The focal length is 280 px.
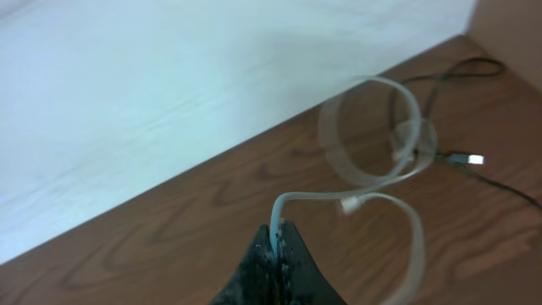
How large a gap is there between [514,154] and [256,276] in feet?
1.645

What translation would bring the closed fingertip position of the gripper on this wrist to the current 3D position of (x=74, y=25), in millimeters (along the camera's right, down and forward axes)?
(-208, -169, 197)

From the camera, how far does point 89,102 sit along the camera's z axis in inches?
14.37

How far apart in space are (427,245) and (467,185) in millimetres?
110

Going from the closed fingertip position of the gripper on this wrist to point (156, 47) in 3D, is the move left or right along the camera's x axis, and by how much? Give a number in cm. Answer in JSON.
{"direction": "left", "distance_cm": 14.0}

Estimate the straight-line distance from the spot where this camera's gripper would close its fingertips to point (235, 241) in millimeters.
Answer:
389

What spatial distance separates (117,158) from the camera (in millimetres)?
460

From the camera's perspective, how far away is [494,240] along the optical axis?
1.193 ft

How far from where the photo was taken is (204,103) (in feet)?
1.436

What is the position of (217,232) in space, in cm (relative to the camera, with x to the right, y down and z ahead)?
(-8.9, 14.1, 47.8)

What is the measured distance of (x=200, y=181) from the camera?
0.536 metres

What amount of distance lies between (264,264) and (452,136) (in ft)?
1.570

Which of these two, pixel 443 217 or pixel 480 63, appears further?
pixel 480 63

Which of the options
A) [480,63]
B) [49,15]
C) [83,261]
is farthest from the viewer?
[83,261]

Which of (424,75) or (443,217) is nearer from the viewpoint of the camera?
(443,217)

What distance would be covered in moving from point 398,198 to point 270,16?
0.325 metres

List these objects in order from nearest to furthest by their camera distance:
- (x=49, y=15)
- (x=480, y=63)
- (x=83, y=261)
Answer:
(x=49, y=15)
(x=480, y=63)
(x=83, y=261)

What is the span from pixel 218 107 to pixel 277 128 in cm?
13.8

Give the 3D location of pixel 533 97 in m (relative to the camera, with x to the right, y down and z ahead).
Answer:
(0.424, -0.087, 0.435)

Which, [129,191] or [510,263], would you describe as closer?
[510,263]

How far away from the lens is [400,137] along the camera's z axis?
1.526 ft

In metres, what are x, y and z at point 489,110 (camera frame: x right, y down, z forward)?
(0.361, -0.067, 0.445)

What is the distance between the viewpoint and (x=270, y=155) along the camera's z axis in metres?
0.519

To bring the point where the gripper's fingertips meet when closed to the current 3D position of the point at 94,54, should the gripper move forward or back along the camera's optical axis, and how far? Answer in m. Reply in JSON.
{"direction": "forward", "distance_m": 0.226}

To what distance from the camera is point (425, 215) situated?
401 millimetres

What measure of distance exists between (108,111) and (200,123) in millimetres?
137

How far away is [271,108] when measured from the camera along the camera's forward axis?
0.502m
